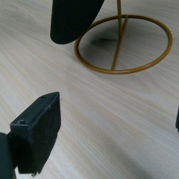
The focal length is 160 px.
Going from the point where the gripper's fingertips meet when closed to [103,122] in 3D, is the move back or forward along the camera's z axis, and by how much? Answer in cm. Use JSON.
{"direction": "forward", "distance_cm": 7.1}

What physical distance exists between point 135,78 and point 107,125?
0.076 meters

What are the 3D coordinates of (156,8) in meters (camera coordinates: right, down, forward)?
(0.135, -0.161, 0.311)

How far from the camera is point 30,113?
0.070 m

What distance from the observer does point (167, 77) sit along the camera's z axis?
201mm

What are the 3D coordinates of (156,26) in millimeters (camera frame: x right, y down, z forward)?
(117, -110, 274)

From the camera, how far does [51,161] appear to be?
168 mm

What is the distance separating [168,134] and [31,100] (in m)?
0.175

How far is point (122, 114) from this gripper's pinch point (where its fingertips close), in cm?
7.8

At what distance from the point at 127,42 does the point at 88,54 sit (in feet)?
0.221

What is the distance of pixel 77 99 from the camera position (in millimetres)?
210

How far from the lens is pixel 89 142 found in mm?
171

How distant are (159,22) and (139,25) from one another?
3.3cm

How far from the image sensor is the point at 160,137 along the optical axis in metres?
0.157

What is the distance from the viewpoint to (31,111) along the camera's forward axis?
0.234 ft

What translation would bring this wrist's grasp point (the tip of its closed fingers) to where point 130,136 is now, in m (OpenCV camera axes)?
(0.024, 0.042, 0.054)

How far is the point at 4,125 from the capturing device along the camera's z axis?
21.0 centimetres

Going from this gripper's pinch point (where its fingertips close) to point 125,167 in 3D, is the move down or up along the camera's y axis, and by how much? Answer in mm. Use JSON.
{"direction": "down", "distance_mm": 66}

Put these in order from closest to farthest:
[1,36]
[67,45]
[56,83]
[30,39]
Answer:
[56,83]
[67,45]
[30,39]
[1,36]

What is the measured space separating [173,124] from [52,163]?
130mm

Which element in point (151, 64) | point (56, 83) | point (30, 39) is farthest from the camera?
point (30, 39)

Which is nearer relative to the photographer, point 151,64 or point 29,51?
point 151,64

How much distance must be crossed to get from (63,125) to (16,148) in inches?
5.08

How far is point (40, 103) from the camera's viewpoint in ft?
0.256

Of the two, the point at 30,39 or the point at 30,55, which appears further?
the point at 30,39

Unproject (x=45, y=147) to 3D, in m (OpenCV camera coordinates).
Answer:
(-0.019, 0.026, 0.074)

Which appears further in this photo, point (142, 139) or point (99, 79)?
point (99, 79)
